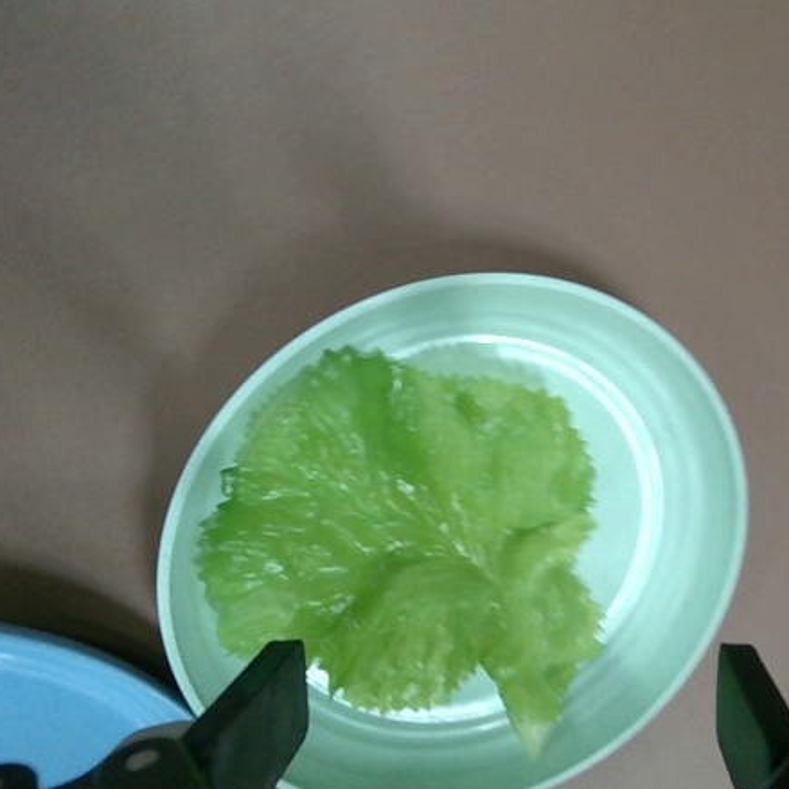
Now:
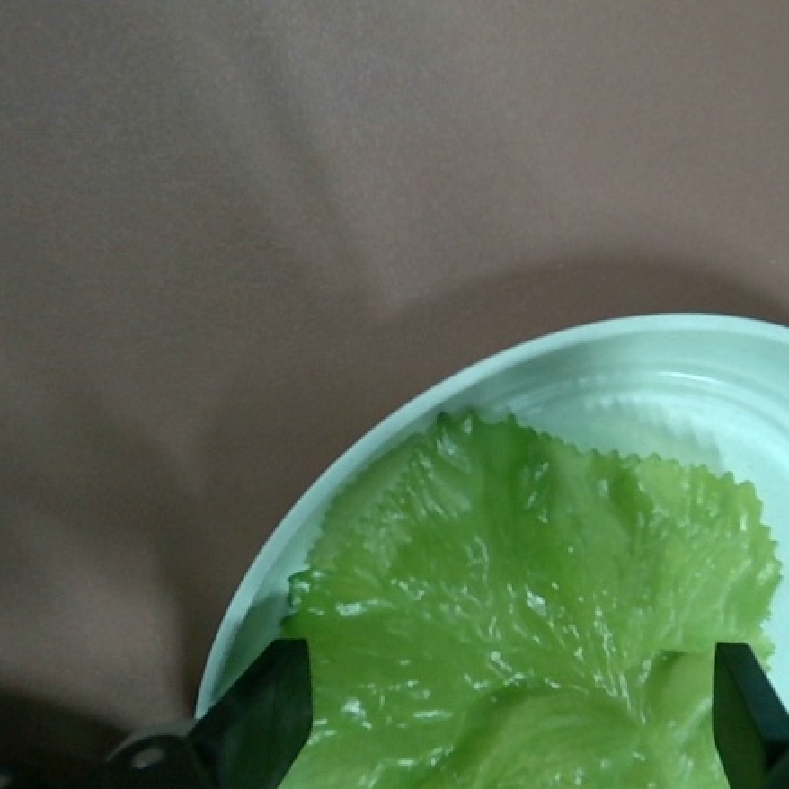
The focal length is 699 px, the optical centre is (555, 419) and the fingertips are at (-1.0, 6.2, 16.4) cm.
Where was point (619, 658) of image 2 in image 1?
[473, 531]
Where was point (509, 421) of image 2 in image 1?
[379, 356]
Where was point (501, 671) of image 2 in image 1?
[383, 539]
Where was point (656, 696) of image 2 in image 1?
[508, 563]
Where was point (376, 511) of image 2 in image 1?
[279, 416]
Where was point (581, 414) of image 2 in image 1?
[433, 350]
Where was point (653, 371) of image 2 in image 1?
[486, 316]
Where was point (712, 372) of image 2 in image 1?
[532, 319]
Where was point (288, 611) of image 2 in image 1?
[223, 498]
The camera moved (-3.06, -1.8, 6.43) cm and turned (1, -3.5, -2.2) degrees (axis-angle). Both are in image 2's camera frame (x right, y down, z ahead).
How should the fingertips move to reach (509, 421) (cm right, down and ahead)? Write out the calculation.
Match in image 1: (379, 356)
Lens distortion: small
Corrected for the turn = (379, 356) rotated by (-1, 3.5, 2.2) degrees = (426, 363)
Parallax in x = 426 - 509 = -83 px
Pixels from centre = 426 - 555 = -129 px
Depth = (focal length * move right - pixels from centre * move ahead) / parallax = (699 * (-3.06) - (-129) * 6.43) / (-83) = (-2138.94 - (-829.47)) / (-83) = -1309.47 / (-83) = 15.8 cm
Right of the camera = (x - centre x) * depth / focal length = (509 - 555) * 15.8 / 699 = -1.0 cm
Down from the camera = (y - centre y) * depth / focal length = (421 - 419) * 15.8 / 699 = 0.0 cm
Offset = (right, down, depth) - fingertips = (-1.0, 0.0, 15.8) - (-1.0, 6.2, 16.4) = (0.0, -6.2, -0.6) cm
Would closing now pinch that exact spot? no
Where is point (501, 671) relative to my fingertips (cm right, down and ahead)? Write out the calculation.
Match in image 1: (383, 539)
Lens distortion: small
Corrected for the turn = (383, 539) rotated by (-1, 3.5, 2.2) degrees = (423, 544)
Parallax in y = 544 - 671 = -127 px
Pixels from centre = 544 - 419 = 125 px
Depth = (focal length * move down - pixels from centre * move ahead) / parallax = (699 * (-1.8) - 125 * 6.43) / (-127) = (-1258.2 - 803.75) / (-127) = -2061.95 / (-127) = 16.2 cm
Right of the camera = (x - centre x) * depth / focal length = (501 - 555) * 16.2 / 699 = -1.3 cm
Down from the camera = (y - centre y) * depth / focal length = (671 - 419) * 16.2 / 699 = 5.8 cm
Offset = (right, down, depth) - fingertips = (-1.3, 5.8, 16.2) - (-1.0, 6.2, 16.4) = (-0.3, -0.4, -0.2) cm
Would closing now pinch that exact spot? yes
